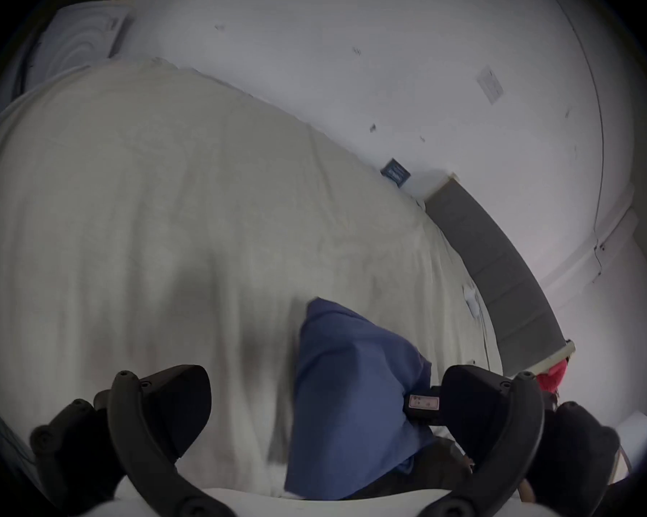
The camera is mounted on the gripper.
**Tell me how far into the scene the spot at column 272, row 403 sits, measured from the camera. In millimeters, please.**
143mm

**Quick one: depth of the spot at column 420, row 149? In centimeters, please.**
104.0cm

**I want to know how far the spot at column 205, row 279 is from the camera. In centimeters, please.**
17.2cm

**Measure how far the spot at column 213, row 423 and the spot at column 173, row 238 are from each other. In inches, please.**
6.7in

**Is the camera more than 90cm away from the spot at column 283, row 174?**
Nope

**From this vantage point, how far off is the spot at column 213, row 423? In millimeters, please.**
105mm

